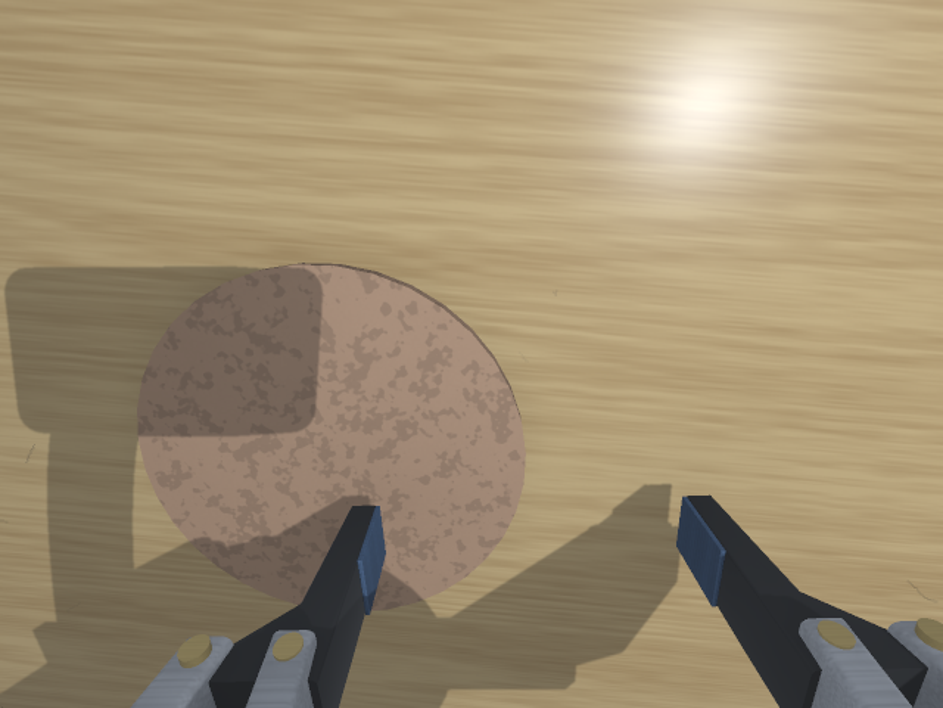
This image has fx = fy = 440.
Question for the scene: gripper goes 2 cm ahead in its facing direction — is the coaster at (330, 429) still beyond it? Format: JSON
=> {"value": false}
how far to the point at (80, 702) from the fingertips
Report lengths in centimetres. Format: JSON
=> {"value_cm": 17}
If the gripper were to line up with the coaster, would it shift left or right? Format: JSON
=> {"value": "left"}
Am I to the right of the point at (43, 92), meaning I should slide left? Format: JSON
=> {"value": true}
